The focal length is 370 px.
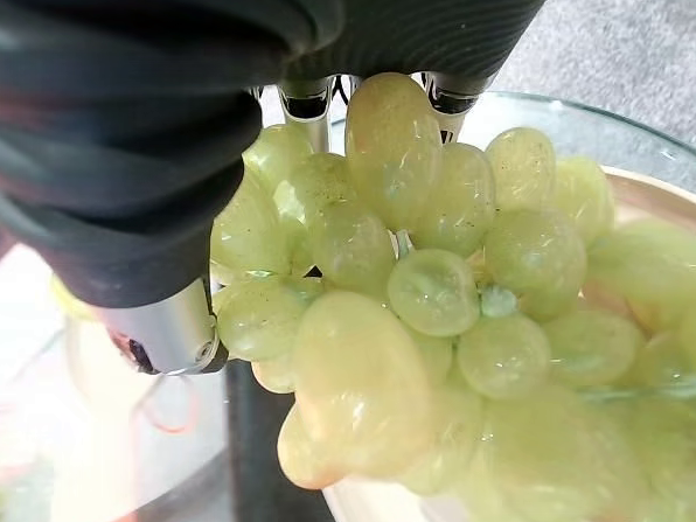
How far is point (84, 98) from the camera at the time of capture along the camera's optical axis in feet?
0.139

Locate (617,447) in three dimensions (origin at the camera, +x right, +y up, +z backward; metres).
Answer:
(0.060, -0.042, -0.083)

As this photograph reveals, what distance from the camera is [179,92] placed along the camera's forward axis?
4.8cm

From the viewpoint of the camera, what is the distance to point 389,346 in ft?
0.285

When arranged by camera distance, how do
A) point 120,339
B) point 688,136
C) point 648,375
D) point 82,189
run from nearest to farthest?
point 82,189 → point 120,339 → point 648,375 → point 688,136

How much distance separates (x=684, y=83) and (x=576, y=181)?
660mm

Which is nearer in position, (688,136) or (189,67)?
(189,67)

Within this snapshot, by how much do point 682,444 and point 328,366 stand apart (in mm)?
79

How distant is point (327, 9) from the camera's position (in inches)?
2.29

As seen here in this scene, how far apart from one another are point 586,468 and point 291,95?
0.125 m

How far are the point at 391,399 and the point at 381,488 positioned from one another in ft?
0.517

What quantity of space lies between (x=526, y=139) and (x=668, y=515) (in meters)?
0.087

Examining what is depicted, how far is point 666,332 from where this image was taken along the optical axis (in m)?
0.093

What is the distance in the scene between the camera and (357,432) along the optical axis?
8.0 cm

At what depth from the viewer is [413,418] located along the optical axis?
0.276ft

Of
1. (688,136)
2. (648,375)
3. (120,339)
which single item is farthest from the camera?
(688,136)

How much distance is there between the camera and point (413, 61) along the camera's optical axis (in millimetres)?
87

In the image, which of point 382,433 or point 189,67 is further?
point 382,433

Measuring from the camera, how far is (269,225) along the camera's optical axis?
10.3 centimetres

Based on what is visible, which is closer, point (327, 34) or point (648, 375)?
point (327, 34)

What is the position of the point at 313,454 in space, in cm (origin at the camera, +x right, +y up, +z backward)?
(-0.8, -4.6, -8.6)

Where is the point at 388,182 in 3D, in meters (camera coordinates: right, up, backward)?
(0.009, 0.018, -0.086)
